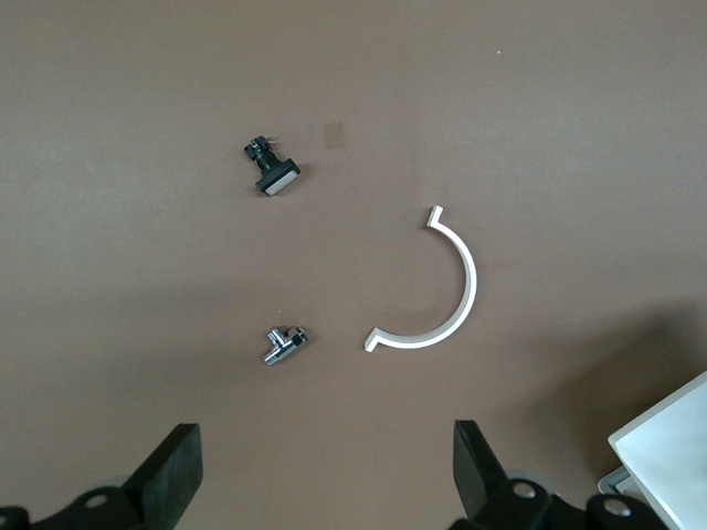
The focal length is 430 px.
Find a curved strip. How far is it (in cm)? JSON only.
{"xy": [472, 285], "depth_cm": 51.6}
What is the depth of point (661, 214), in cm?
52.3
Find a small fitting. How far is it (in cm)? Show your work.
Position in the image: (284, 343)
Edges: (271, 329), (290, 354)
Span in the image = sqrt((290 - 271)^2 + (354 - 329)^2) = 31 px
Actual span ≈ 3.8 cm
Distance = focal length * actual span / span in the image = 430 * 3.8 / 31 = 52.7 cm
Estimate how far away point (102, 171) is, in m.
0.511
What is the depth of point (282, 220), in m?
0.521
